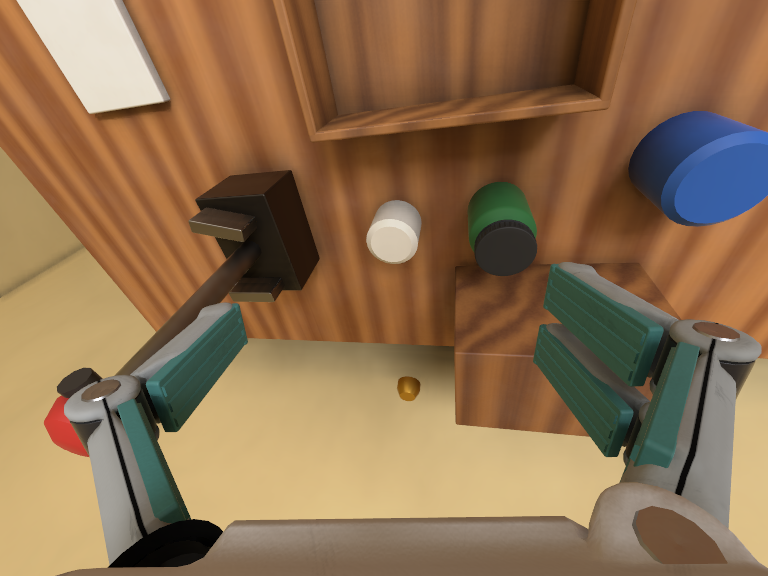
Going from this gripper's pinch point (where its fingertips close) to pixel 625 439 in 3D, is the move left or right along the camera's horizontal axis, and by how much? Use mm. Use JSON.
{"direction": "right", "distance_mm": 69}

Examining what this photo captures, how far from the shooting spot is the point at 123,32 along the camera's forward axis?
290 mm

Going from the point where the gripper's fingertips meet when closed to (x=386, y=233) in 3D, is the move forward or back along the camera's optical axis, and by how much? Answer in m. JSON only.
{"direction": "forward", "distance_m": 0.201}

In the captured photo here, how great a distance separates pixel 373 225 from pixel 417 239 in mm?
48

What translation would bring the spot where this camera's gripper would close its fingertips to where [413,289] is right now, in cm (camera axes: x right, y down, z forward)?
(3.7, -1.0, 30.7)

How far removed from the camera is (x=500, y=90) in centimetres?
27.3

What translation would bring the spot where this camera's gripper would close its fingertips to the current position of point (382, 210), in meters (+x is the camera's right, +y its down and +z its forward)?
(-0.005, -0.097, 0.219)

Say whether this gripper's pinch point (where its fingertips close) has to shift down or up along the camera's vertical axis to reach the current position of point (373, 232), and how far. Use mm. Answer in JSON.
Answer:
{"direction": "up", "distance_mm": 71}

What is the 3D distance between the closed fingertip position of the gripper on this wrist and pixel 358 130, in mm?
186

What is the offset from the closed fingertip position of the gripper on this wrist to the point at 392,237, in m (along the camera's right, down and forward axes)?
(0.006, -0.065, 0.203)

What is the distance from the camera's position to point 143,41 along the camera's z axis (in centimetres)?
30.3

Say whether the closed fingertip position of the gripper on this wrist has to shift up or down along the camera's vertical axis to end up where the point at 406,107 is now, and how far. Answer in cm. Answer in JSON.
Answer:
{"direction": "up", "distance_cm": 17.4}

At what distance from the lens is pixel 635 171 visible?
28.6cm

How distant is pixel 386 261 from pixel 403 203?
67 mm

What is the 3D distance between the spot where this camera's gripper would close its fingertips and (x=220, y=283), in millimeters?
223

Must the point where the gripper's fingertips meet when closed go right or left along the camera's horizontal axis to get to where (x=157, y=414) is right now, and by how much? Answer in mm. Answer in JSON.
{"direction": "left", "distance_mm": 69}

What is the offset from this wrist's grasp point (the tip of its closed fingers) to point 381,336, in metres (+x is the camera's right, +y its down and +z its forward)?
(-0.007, 0.065, 0.381)

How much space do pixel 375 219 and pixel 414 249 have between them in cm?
5.3

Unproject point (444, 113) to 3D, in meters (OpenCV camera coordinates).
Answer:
(0.046, -0.134, 0.245)

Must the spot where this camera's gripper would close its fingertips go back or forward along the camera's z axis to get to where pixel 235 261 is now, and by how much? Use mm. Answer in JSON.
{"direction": "forward", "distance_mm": 185}
